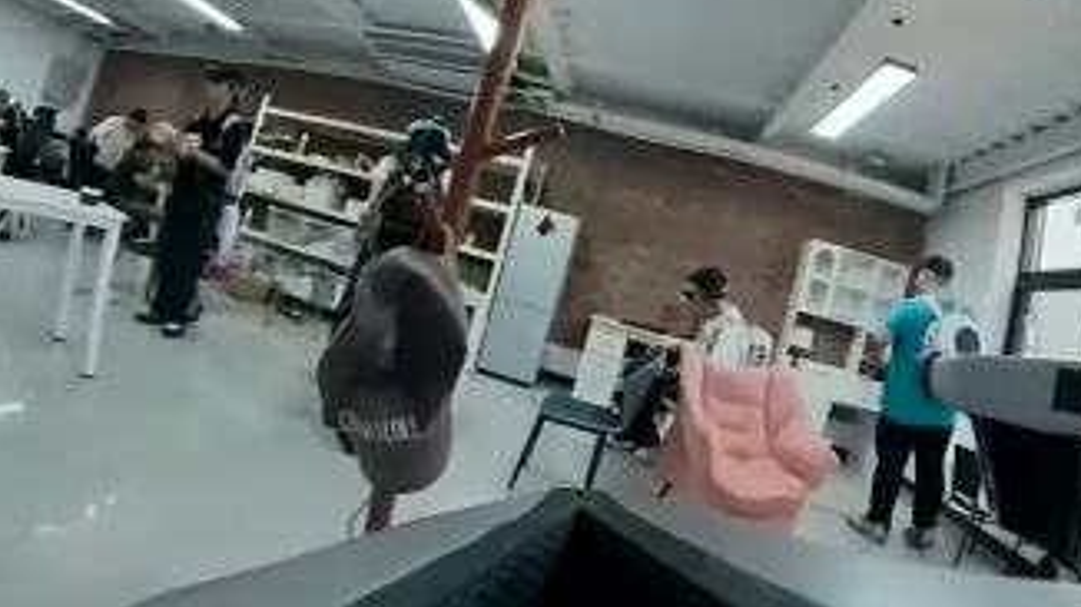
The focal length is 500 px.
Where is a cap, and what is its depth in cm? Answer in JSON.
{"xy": [392, 369], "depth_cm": 46.4}
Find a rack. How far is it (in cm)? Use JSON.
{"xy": [522, 21], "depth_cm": 56.8}
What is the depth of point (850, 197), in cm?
446.8
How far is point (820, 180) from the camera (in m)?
4.374
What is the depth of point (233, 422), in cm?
194.0
